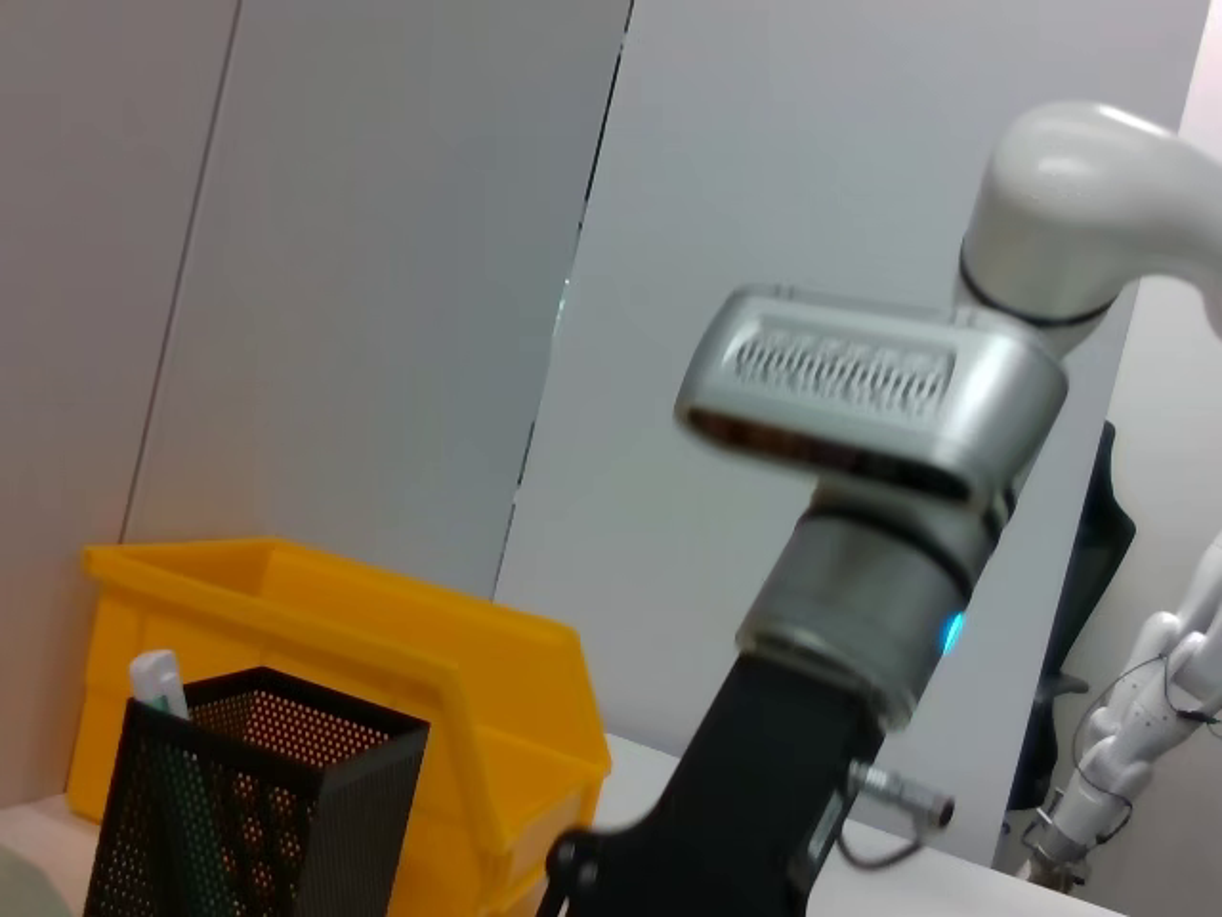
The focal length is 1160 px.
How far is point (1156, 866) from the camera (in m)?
2.482
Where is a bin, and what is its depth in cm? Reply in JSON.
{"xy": [382, 658], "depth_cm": 45.9}
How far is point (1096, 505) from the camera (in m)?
2.473
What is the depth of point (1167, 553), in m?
2.520
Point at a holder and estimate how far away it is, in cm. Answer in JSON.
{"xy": [251, 810], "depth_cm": 34.7}
